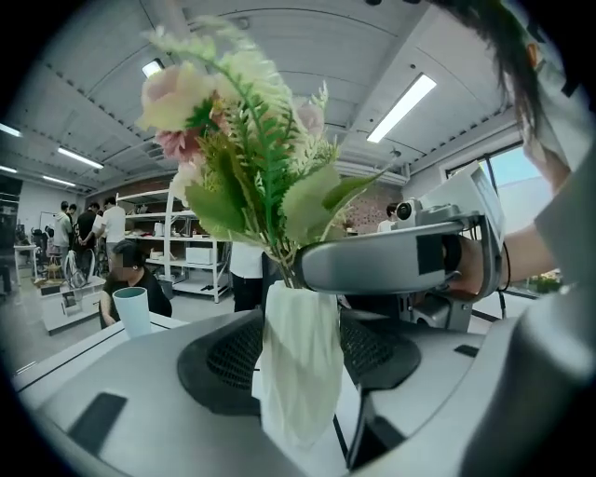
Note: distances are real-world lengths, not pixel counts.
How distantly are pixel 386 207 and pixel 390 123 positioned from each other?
200.9 cm

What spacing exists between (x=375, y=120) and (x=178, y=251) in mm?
4094

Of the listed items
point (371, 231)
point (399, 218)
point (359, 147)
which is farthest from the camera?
point (371, 231)

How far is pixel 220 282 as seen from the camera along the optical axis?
91.68 inches

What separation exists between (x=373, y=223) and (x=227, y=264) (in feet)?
9.980

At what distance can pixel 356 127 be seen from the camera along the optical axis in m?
1.643

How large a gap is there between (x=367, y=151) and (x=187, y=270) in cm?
426.4

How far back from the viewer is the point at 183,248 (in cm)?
228.5

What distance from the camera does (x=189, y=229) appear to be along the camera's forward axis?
7.723ft

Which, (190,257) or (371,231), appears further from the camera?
(371,231)

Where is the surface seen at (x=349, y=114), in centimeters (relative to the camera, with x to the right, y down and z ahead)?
(70.7, -177.8, 155.1)

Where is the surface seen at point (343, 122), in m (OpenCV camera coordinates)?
(0.660, -1.781, 1.739)

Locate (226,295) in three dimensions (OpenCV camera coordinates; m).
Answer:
(-1.279, 0.990, 2.224)

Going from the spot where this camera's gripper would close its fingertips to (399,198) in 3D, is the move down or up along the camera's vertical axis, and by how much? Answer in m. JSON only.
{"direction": "up", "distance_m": 1.049}

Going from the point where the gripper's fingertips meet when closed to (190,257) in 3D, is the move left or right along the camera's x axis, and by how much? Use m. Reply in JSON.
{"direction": "left", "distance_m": 1.692}

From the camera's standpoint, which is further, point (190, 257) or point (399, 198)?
point (399, 198)

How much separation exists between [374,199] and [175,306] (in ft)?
13.876

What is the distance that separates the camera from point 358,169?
2.430 meters

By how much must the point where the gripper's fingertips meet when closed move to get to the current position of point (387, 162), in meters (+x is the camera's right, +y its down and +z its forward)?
(1.962, -1.776, 2.527)

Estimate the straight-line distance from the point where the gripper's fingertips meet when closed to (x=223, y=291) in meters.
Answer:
2.571

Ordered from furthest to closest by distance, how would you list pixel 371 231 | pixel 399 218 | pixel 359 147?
pixel 371 231 > pixel 359 147 > pixel 399 218

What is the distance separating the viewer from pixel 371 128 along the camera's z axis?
1755 millimetres

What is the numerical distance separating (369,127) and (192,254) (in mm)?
3389

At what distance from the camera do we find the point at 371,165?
285.9 cm

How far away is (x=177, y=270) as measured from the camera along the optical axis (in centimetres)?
210.9

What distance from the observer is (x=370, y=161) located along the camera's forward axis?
2721 mm
